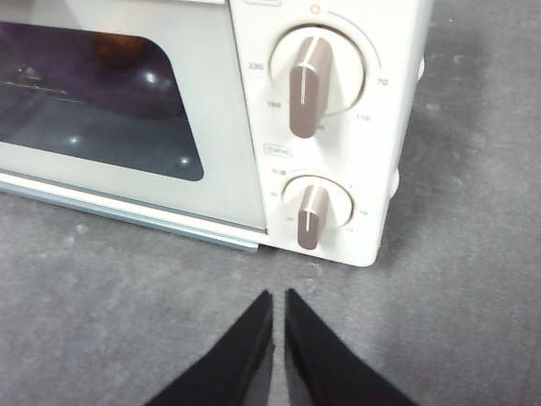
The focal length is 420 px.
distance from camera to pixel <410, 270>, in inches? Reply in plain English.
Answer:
The distance between the lens and pixel <410, 270> is 10.7 inches.
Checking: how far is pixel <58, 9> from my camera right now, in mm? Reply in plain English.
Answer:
Relative to the camera, pixel <58, 9> sits at a depth of 178 millimeters.
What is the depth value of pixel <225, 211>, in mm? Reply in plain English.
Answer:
Measured from the camera, pixel <225, 211> is 254 millimeters away.
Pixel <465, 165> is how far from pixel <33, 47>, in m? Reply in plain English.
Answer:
The distance from pixel <33, 47> to pixel <465, 165> is 0.293 meters.
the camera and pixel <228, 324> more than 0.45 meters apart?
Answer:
no
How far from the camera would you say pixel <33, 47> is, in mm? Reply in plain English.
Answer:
In camera coordinates, pixel <33, 47> has a depth of 202 millimeters.
